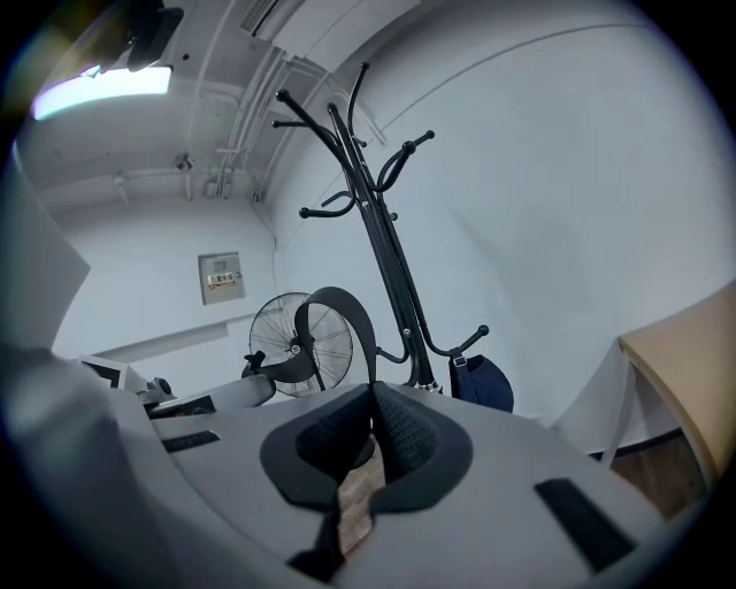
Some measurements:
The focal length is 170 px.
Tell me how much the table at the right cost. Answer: The photo doesn't show what the table cost, so I can't tell.
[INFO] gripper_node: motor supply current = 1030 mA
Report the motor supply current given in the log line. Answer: The log line gives a motor supply current of 1030 mA.
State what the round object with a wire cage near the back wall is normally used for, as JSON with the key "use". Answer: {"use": "moving air to cool or ventilate a room"}
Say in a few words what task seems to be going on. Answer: Possibly handling a dark, curved strap
The dark blue bag near x=484, y=383 and the coat rack near x=374, y=194: distance? Answer: Estimated: 416 mm.
